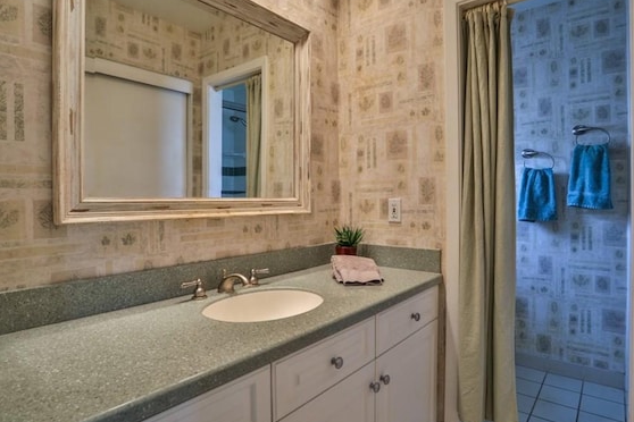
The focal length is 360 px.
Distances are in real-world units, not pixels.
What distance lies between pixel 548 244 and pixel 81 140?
8.93 feet

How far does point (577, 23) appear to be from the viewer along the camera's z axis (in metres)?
2.31

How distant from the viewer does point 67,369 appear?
0.70 m

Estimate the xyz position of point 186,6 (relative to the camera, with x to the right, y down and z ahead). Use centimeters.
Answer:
(-46, -73, 127)

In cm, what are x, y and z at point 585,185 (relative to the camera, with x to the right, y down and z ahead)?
(169, -16, 219)

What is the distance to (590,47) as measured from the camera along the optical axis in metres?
2.27

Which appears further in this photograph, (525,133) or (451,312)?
(525,133)

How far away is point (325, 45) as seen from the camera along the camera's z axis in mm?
1856

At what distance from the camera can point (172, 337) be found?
860 mm

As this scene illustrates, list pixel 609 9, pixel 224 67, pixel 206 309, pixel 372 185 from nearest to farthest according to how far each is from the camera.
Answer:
pixel 206 309
pixel 224 67
pixel 372 185
pixel 609 9

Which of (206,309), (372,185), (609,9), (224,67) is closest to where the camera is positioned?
(206,309)

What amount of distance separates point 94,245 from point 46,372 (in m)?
0.43

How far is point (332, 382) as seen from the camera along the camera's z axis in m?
1.02

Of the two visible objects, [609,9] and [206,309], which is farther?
[609,9]

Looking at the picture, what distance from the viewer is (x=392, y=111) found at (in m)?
1.75

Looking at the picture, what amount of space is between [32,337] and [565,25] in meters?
3.20

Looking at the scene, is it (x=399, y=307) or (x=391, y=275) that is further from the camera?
(x=391, y=275)

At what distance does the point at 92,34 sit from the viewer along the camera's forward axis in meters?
1.03

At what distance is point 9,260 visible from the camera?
90 centimetres

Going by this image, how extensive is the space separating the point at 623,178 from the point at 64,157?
2.88 m

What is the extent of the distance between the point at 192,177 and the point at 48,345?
66 centimetres

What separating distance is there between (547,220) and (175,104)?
240cm

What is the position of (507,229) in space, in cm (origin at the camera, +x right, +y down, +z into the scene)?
(82, 8, 151)
